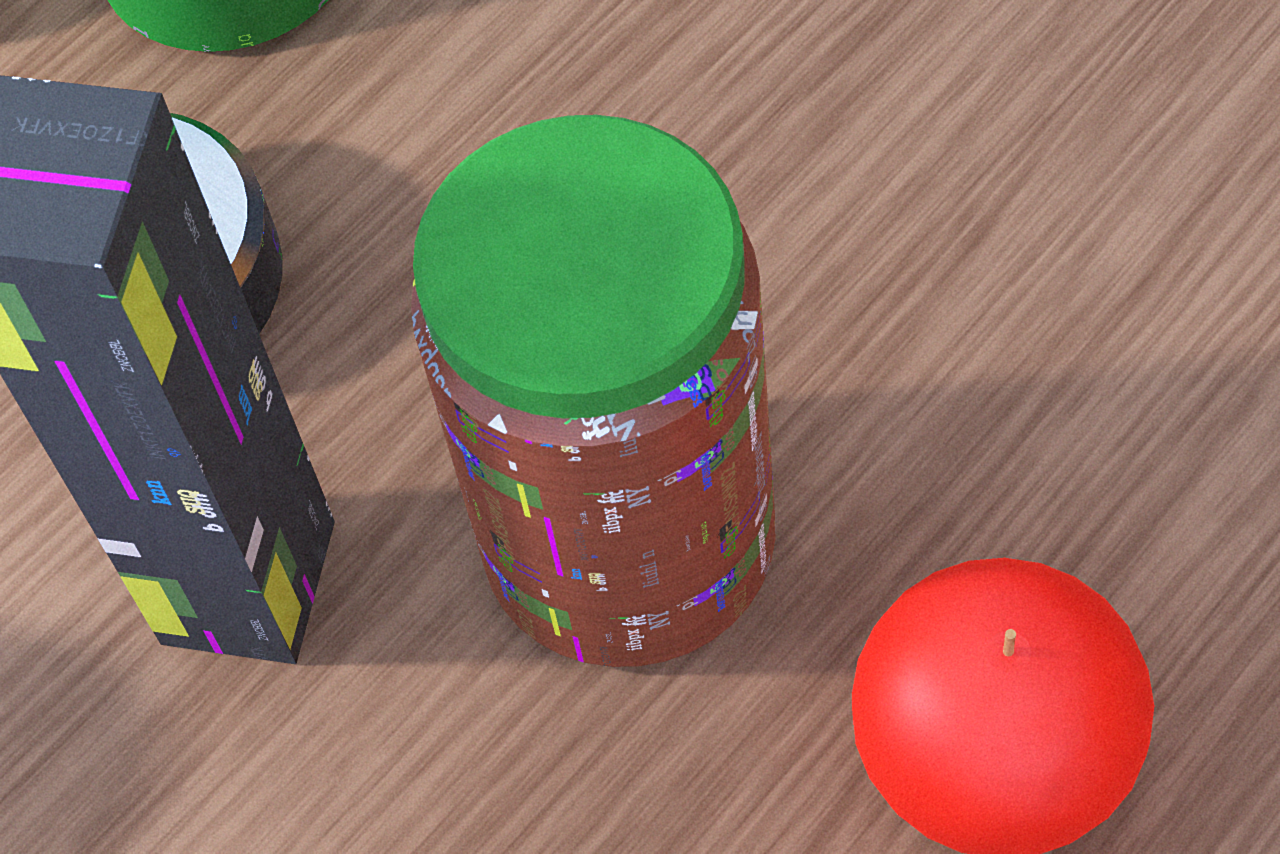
Could you tell me whether the jar at (601, 384) would fit into a gap 0.2 metres wide?
[a] Yes [b] No

[a] Yes

What's the distance from my viewpoint to the box at (151, 372)?
[a] 0.344 metres [b] 1.371 metres [c] 0.545 metres [d] 0.864 metres

[c] 0.545 metres

Find the depth of the jar at (601, 384).
[a] 0.547 metres [b] 1.181 metres [c] 2.548 metres

[a] 0.547 metres

